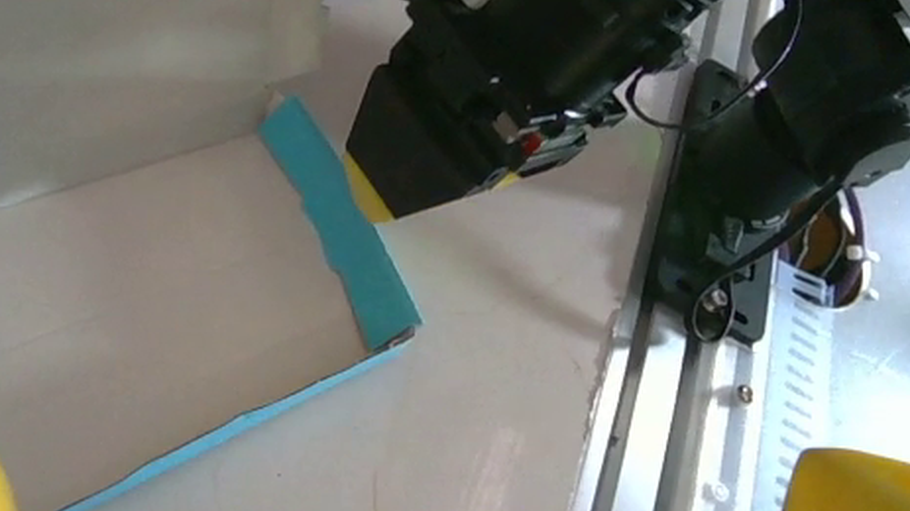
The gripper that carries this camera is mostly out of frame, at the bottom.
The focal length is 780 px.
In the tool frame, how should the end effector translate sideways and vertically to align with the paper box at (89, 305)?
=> Left 0.12 m / down 0.10 m.
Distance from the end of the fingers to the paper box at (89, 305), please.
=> About 0.25 m.
